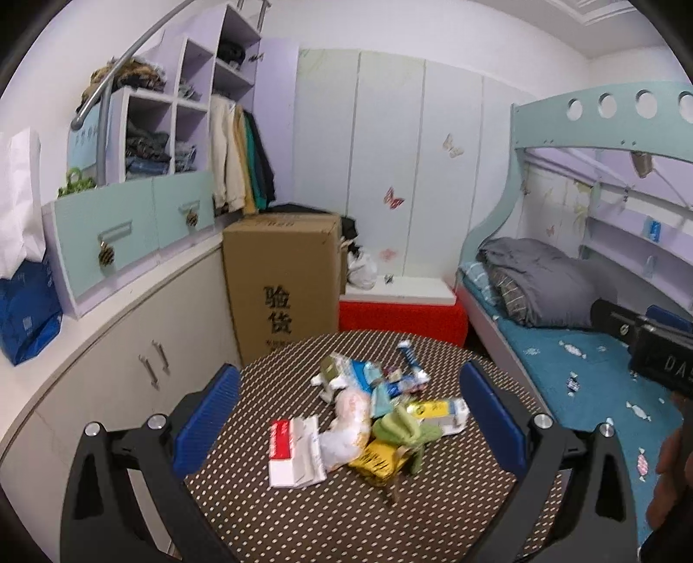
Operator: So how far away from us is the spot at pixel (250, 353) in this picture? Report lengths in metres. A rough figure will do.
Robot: 1.16 metres
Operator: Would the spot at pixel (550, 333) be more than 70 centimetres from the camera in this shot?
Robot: Yes
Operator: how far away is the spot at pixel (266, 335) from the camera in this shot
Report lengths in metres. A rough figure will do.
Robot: 1.11 metres
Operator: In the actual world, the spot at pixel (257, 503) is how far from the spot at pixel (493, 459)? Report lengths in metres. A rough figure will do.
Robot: 0.32 metres
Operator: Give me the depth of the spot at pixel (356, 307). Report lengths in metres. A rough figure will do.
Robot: 1.41 metres
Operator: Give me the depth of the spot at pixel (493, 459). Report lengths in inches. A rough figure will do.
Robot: 11 inches
